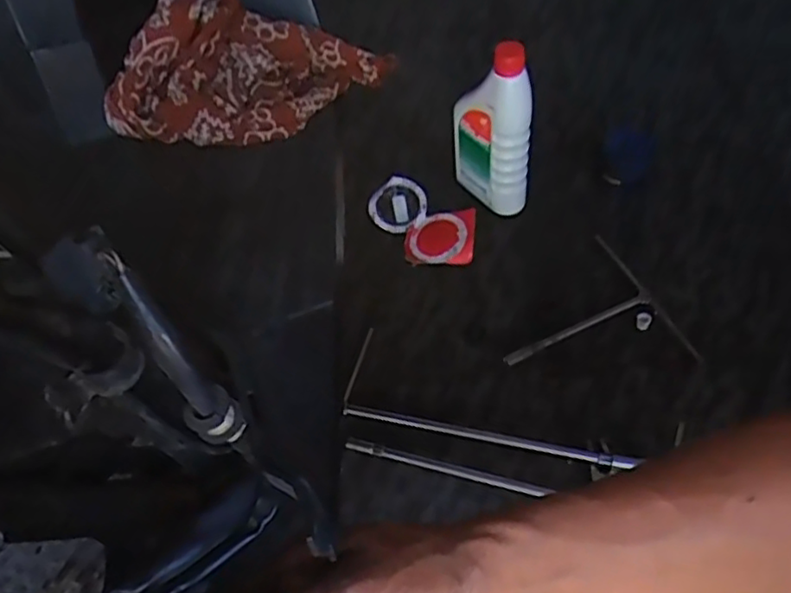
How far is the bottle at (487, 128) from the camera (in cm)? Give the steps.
Edges: (501, 41), (501, 216)
Physical size ≈ 18.9 cm
Size in the image = 216 - 41 = 175 px
Focal length ≈ 670 px
Depth = focal length * physical size / size in the image = 670 * 18.9 / 175 = 72.4 cm
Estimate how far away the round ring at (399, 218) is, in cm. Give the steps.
Edges: (377, 226), (420, 185)
Physical size ≈ 7.1 cm
Size in the image = sqrt((420 - 377)^2 + (226 - 185)^2) = 59 px
Depth = focal length * physical size / size in the image = 670 * 7.1 / 59 = 80.6 cm
